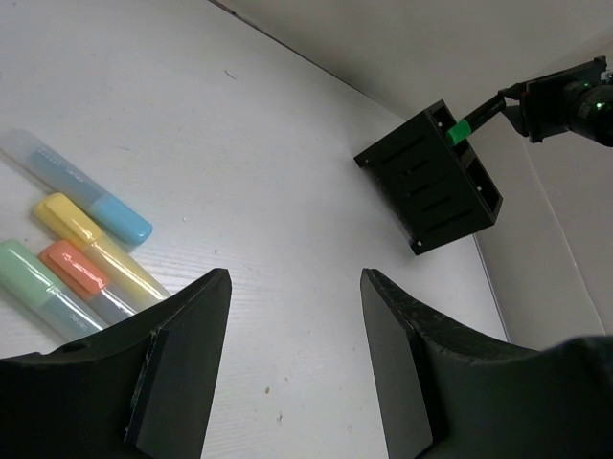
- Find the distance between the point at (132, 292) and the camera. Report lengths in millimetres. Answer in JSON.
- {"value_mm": 282}
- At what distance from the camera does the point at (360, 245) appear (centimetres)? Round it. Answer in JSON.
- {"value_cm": 51}
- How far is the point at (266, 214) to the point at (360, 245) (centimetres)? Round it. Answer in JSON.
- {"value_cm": 16}
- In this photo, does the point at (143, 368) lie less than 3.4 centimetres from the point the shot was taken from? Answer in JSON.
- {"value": false}
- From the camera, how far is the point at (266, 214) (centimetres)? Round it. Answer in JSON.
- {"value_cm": 42}
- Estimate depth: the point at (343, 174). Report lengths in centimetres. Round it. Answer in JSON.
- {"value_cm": 56}
